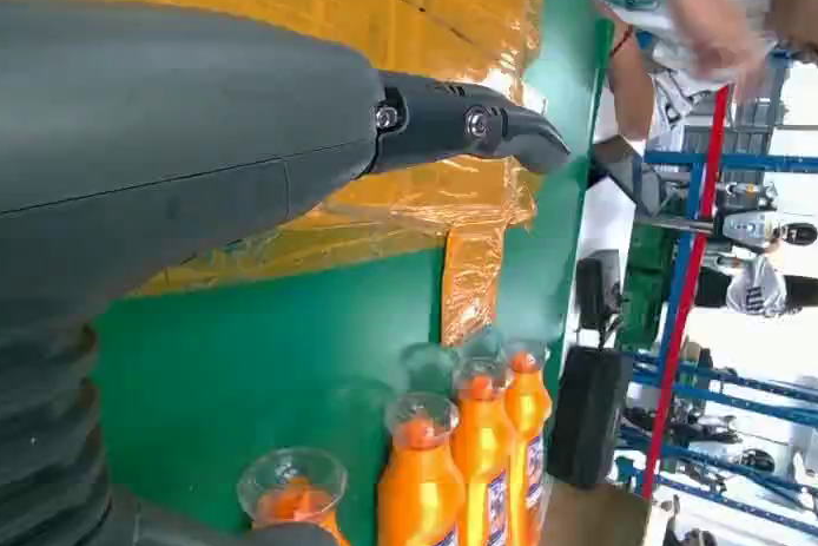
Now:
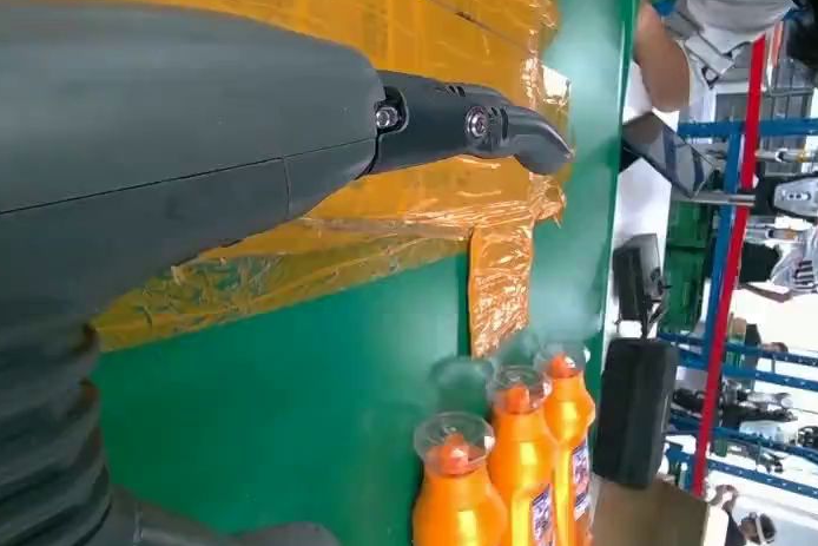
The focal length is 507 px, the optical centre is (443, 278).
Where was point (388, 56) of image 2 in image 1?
[388, 61]
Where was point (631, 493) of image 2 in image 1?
[580, 493]
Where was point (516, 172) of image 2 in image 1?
[494, 177]
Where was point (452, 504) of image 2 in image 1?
[415, 475]
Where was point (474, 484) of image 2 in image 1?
[437, 458]
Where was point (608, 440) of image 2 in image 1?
[562, 443]
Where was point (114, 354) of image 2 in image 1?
[137, 300]
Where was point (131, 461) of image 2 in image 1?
[141, 398]
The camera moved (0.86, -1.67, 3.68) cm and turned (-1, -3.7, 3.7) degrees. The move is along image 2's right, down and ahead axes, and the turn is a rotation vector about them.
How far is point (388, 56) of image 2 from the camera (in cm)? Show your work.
Match in image 1: (388, 61)
Lens distortion: small
Without the rotation = (388, 61) rotated by (1, 3.7, -3.7) degrees = (406, 55)
Parallax in x = 406 - 388 = 18 px
Pixels from centre = 406 - 443 = -37 px
Depth = (focal length * move right - pixels from centre * move ahead) / parallax = (507 * 0.86 - (-37) * 3.68) / 18 = (436.02 - (-136.16)) / 18 = 572.18 / 18 = 31.8 cm
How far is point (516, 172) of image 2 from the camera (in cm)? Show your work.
Match in image 1: (494, 177)
Lens distortion: small
Without the rotation = (494, 177) rotated by (1, 3.7, -3.7) degrees = (521, 163)
Parallax in y = 163 - 172 = -9 px, too small to triangulate
Depth by eye: about 51.0 cm
